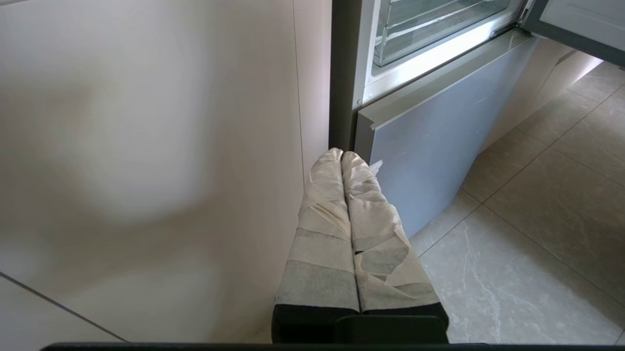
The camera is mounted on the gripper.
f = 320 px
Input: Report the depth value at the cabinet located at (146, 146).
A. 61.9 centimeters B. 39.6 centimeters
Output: B. 39.6 centimeters
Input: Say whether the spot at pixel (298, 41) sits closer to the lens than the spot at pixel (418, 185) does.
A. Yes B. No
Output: A. Yes
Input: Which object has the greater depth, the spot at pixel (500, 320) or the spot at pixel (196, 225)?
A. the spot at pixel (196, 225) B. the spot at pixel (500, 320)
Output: B. the spot at pixel (500, 320)
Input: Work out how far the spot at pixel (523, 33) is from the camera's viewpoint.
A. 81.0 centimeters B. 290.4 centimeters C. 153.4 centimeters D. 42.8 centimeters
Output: A. 81.0 centimeters
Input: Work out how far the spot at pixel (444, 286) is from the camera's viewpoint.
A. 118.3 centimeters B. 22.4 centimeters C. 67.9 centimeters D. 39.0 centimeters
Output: A. 118.3 centimeters
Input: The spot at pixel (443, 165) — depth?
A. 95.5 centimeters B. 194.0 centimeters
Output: A. 95.5 centimeters
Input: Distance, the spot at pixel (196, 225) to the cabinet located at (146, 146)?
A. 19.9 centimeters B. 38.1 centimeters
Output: A. 19.9 centimeters
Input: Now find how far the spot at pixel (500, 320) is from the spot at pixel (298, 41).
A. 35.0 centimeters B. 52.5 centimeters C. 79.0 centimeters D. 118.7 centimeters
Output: D. 118.7 centimeters
